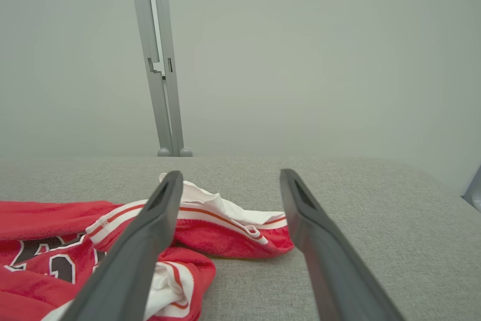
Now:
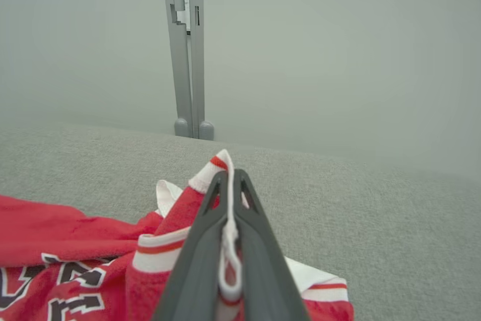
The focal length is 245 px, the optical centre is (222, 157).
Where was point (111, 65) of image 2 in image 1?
[100, 110]
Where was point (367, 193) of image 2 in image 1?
[309, 172]
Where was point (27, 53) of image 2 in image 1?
[21, 106]
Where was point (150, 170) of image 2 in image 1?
[152, 177]
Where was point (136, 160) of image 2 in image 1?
[140, 172]
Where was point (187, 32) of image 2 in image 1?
[163, 77]
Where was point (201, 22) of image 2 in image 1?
[174, 69]
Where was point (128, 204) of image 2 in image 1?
[142, 198]
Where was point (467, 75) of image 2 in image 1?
[378, 88]
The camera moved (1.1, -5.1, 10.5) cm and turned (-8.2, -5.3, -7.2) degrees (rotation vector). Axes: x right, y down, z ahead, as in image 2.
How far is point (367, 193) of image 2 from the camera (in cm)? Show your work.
Match in image 1: (309, 172)
Lens distortion: small
Corrected for the turn = (309, 172) rotated by (8.2, 5.3, 7.2) degrees = (335, 150)
Shift in y = 150 - 193 = -43 px
Pixels from centre = 150 - 157 = -7 px
Depth = (focal length * move down - pixels from centre * move ahead) / shift = (245 * (-5.1) - (-7) * 10.5) / (-43) = (-1249.5 - (-73.5)) / (-43) = -1176 / (-43) = 27.3 cm
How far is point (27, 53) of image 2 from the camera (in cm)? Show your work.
Match in image 1: (21, 106)
Lens distortion: too large to triangulate
Depth: about 63.3 cm
